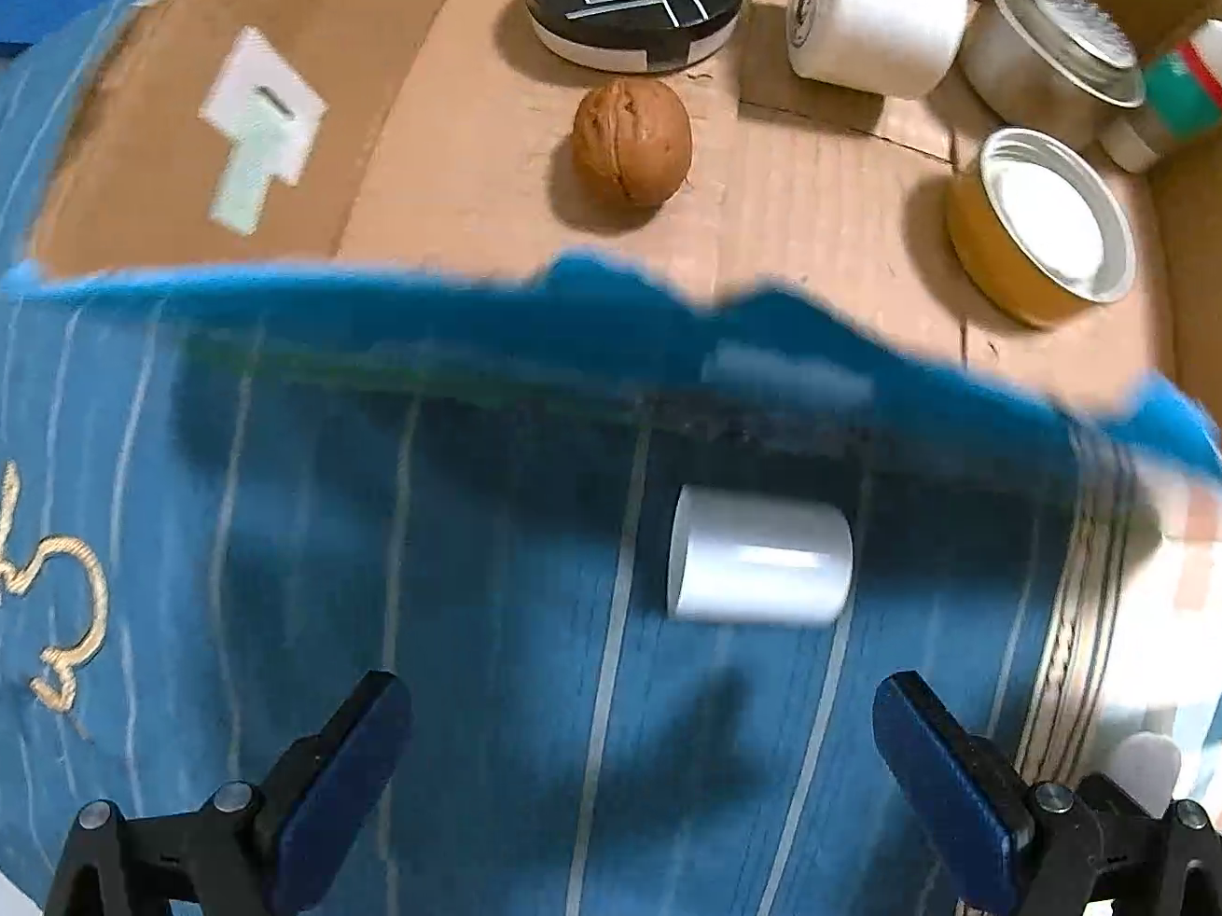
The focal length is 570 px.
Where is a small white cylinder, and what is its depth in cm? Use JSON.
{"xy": [761, 556], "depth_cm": 12.8}
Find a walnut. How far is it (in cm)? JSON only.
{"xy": [632, 142], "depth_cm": 11.8}
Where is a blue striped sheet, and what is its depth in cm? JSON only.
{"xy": [466, 668], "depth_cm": 14.8}
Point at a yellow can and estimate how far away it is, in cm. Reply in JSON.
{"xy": [1041, 224], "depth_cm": 12.1}
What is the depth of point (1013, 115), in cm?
13.7
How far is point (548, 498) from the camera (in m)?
0.147
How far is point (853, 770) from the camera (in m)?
0.150
